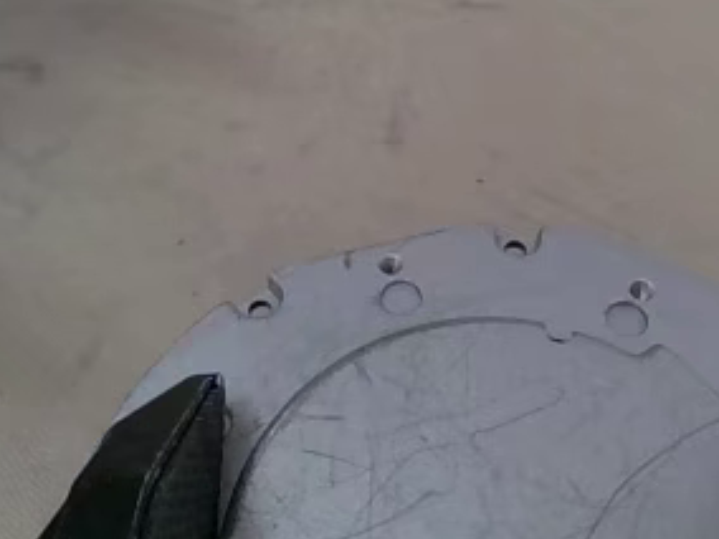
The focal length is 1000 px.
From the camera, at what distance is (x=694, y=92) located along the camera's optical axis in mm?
157

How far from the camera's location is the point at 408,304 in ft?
0.363

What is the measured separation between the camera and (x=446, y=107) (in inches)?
6.33

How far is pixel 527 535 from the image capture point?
9.4 centimetres

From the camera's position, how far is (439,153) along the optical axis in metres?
0.156

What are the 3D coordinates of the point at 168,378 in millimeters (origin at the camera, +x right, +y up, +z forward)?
(-21, -12, 110)

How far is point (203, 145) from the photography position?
0.526 feet

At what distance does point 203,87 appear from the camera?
16.7 cm

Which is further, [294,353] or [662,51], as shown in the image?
[662,51]

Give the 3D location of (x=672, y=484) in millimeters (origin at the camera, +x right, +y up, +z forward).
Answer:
(30, -21, 96)

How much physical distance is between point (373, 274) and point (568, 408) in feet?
0.089

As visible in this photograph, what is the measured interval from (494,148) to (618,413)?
64 mm

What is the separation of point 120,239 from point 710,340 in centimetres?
8.7

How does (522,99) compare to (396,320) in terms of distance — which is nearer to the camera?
(396,320)

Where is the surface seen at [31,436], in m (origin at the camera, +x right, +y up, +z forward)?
(-0.043, -0.022, 0.134)

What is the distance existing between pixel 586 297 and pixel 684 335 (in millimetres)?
11

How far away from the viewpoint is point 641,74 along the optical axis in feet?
0.526

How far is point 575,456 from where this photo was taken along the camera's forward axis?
9.8 cm

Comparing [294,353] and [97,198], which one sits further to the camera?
[97,198]

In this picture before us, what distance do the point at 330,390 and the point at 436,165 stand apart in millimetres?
60
